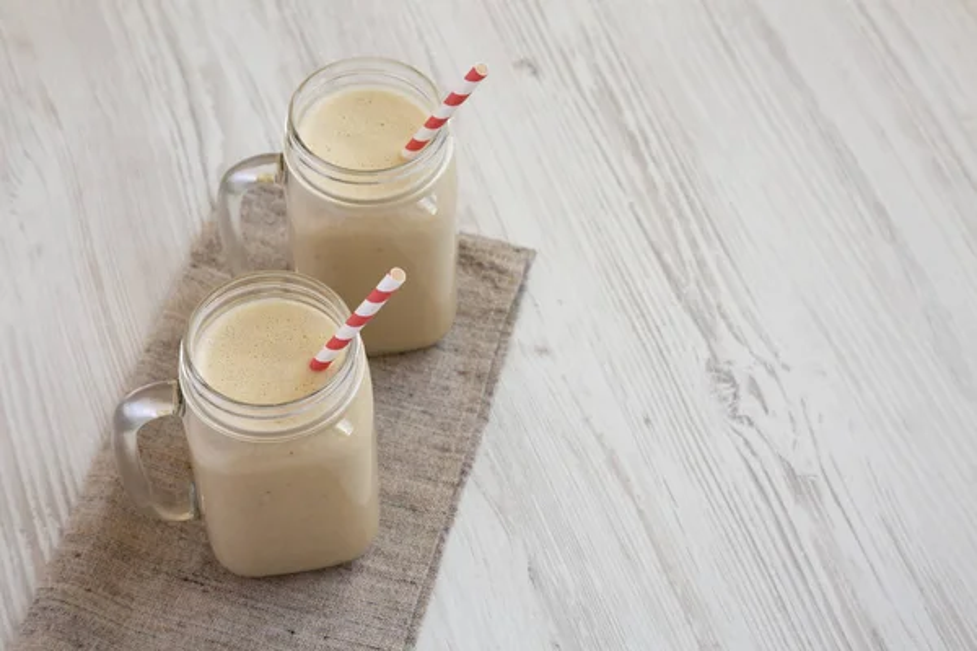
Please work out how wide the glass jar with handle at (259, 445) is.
10.9cm.
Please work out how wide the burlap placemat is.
18.2cm.
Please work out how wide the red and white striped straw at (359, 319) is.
0.7cm.
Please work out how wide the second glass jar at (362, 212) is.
10.8cm.
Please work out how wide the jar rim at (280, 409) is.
7.2cm.
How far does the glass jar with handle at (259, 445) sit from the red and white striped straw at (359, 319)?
6.9cm.
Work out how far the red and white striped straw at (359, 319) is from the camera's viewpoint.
88.1cm.
